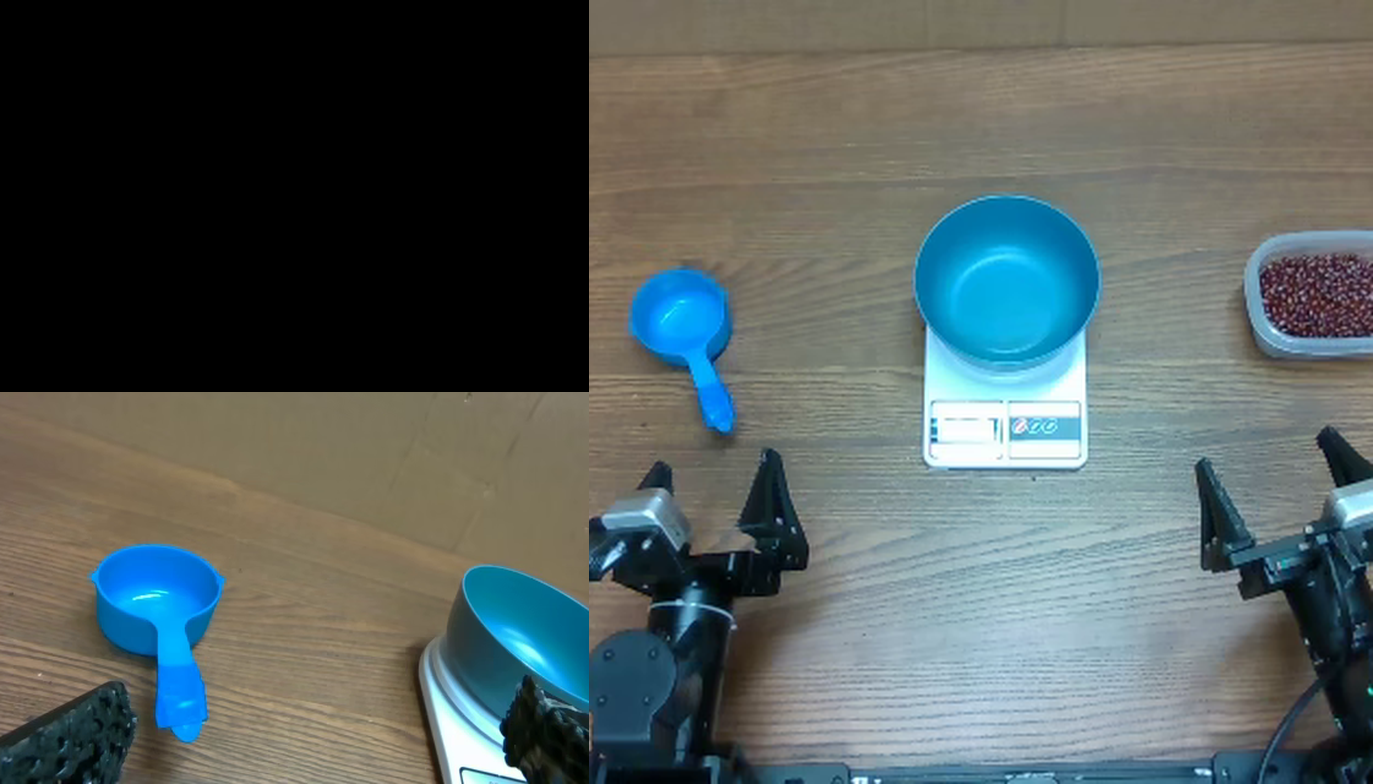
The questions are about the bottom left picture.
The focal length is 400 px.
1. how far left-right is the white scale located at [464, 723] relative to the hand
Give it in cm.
10.9 cm right, more or less.
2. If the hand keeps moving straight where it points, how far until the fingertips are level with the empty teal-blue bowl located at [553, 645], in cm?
Around 24.7 cm forward.
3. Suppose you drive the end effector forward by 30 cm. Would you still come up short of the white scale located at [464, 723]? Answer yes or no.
No.
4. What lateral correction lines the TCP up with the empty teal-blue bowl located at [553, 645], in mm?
I'd say 224 mm right.
